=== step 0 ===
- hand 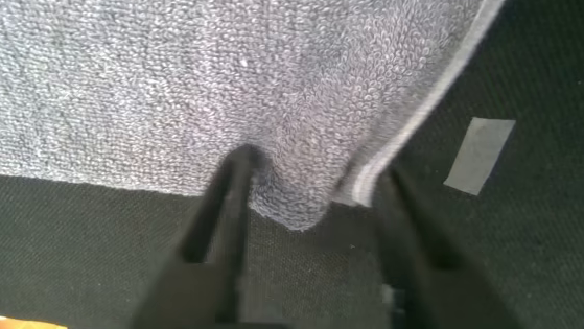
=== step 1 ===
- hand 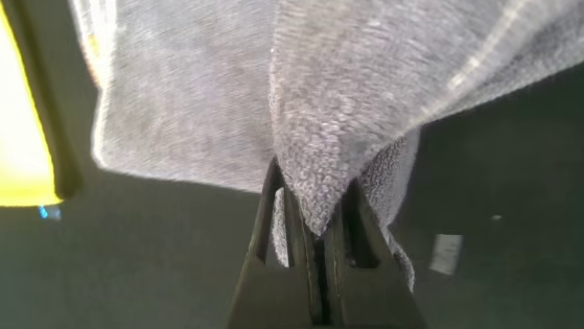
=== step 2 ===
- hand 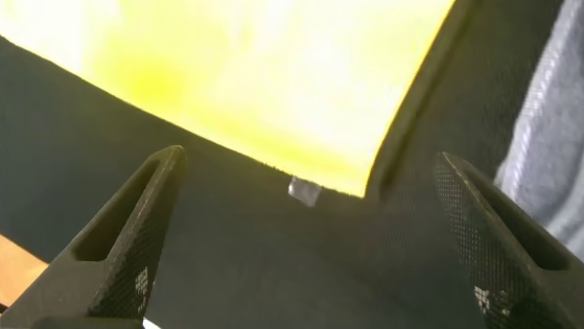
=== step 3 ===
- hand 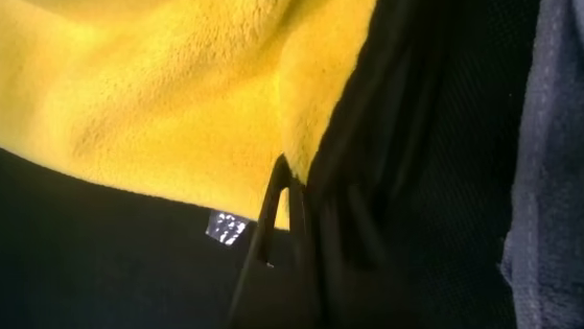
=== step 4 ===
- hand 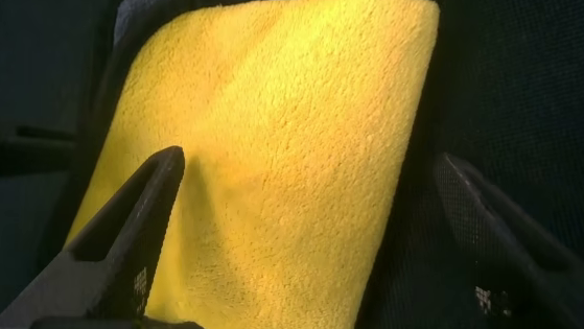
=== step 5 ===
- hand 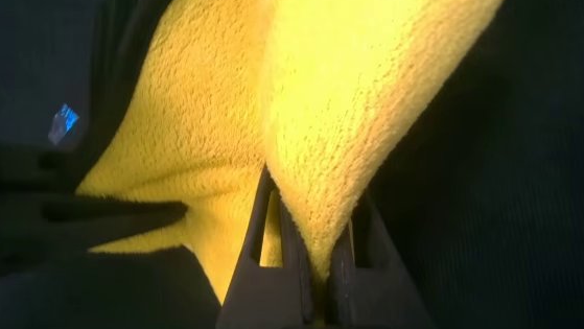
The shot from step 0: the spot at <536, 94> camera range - 106 millimetres
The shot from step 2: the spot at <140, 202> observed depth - 88 millimetres
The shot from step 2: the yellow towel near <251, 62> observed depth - 189 millimetres
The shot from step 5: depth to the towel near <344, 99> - 94 millimetres
